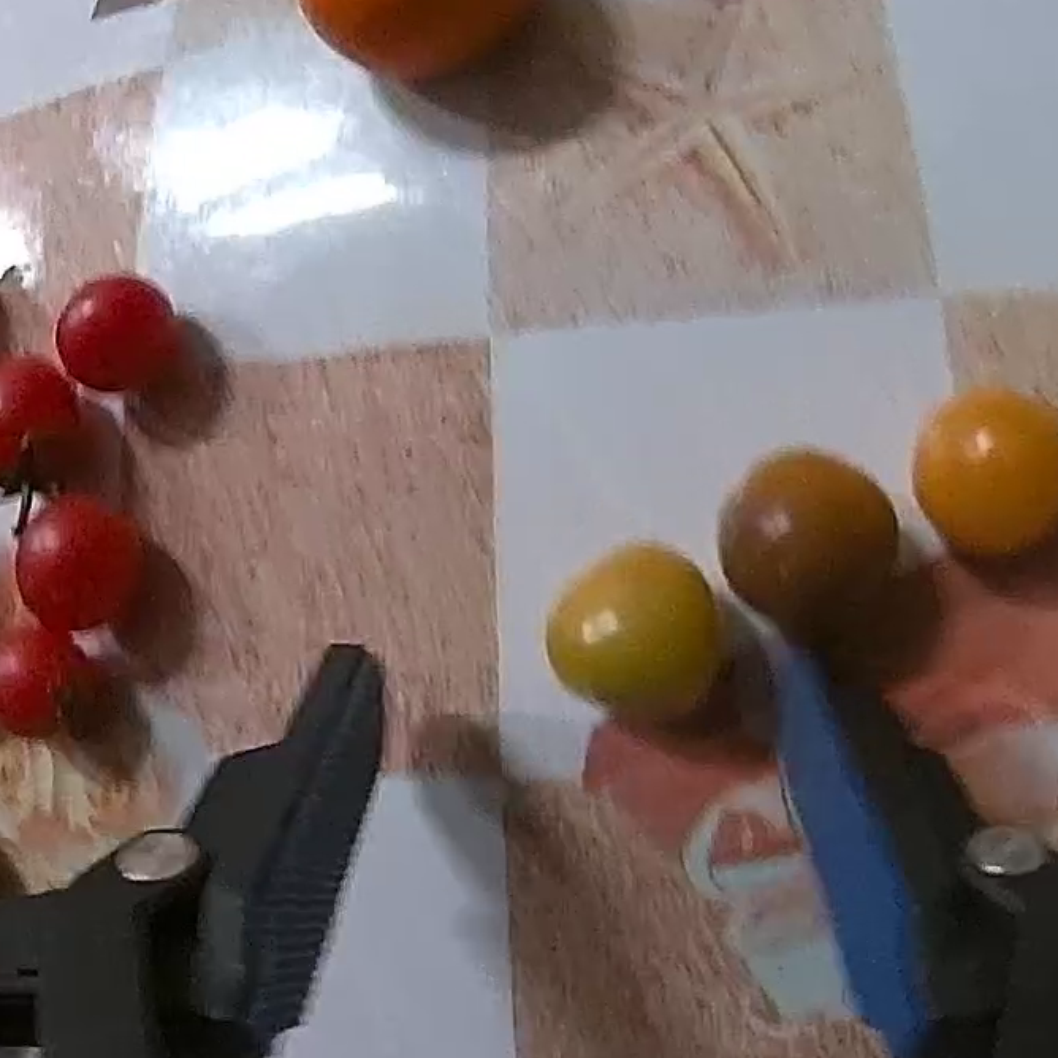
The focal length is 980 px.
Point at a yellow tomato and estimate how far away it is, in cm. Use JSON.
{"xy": [634, 631], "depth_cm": 11.3}
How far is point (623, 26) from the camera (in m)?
0.15
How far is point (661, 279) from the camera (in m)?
0.14
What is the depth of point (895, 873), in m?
0.07
